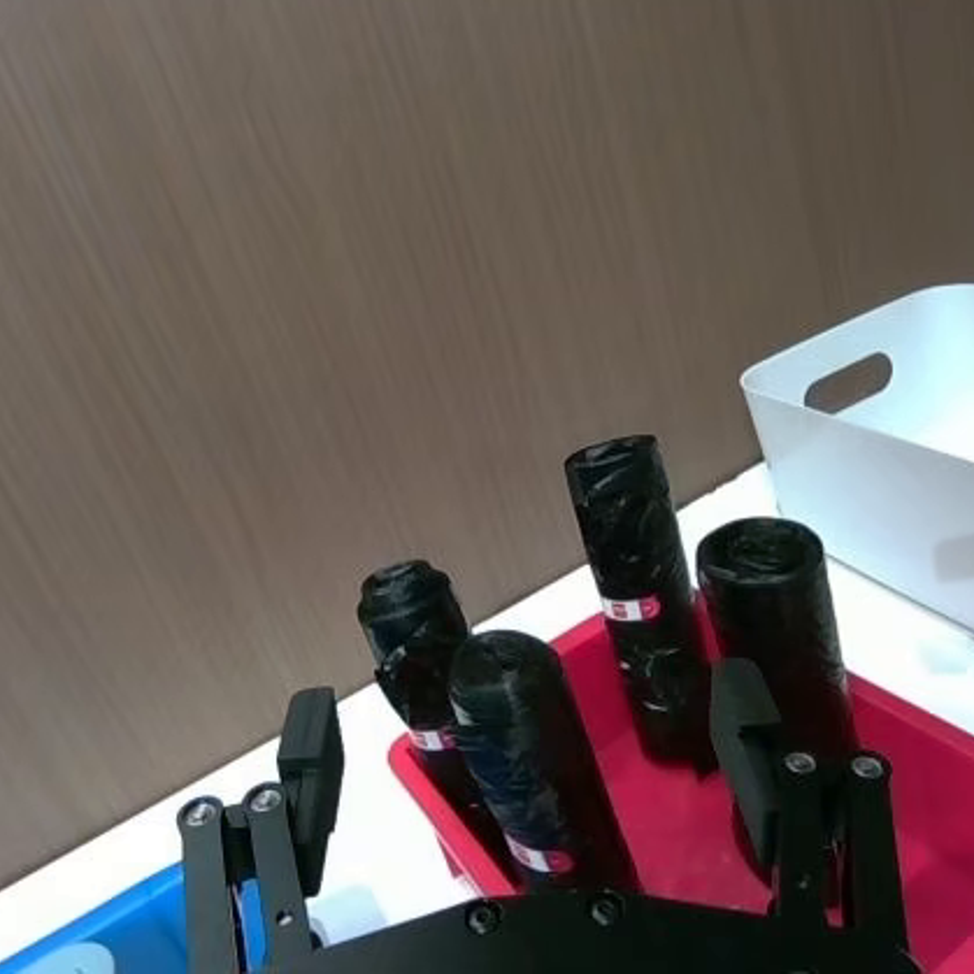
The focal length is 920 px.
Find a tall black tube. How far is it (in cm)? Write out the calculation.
Position in the image: (521, 735)
Edge pixels: (482, 789), (591, 749)
Size in pixels = sqrt((591 - 482)^2 + (789 - 749)^2) = 116 px
True size ≈ 4.0 cm
Depth = focal length * true size / size in pixels = 920 * 4.0 / 116 = 31.7 cm
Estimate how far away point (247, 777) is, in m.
0.567
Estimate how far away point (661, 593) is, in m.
0.438
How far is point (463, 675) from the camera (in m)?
0.315
